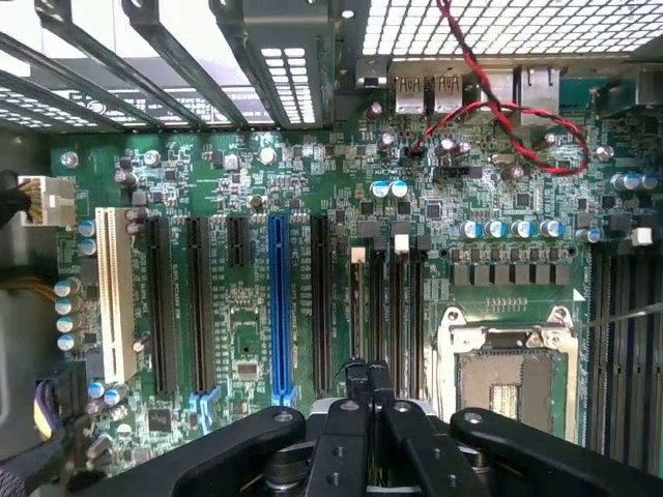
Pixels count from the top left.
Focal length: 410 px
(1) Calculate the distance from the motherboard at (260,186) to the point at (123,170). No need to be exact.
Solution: The distance is about 0.07m.
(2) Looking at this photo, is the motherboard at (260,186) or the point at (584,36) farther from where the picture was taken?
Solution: the motherboard at (260,186)
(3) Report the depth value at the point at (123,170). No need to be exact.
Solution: About 0.20m.
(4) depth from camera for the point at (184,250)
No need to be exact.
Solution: 0.21m.
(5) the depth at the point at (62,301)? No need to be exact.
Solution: About 0.20m.
